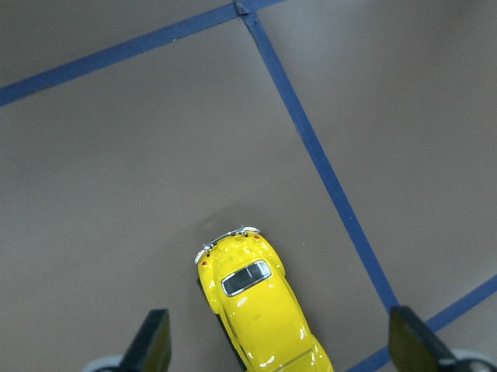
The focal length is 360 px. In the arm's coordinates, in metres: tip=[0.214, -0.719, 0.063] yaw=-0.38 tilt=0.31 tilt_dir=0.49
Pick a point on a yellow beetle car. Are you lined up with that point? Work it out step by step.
Yellow beetle car: at (244, 284)
Spot straight below the gripper: (264, 305)
Error right in the picture ≈ -0.009 m
Error up in the picture ≈ 0.010 m
Picture right, in the arm's axes = (cos(yaw), sin(yaw)) = (cos(-0.38), sin(-0.38)) = (0.929, -0.371)
Picture up, in the arm's axes = (-sin(yaw), cos(yaw)) = (0.371, 0.929)
Move = error right * picture right + error up * picture up = -0.009 * (0.929, -0.371) + 0.010 * (0.371, 0.929) = (-0.005, 0.013) m
Goal = tip + move = (0.214, -0.719) + (-0.005, 0.013) = (0.209, -0.706) m
Distance to move = sqrt((-0.005)^2 + 0.013^2) = 0.014 m
Lined up (within 0.02 m)? 0.014 < 0.02, so yes
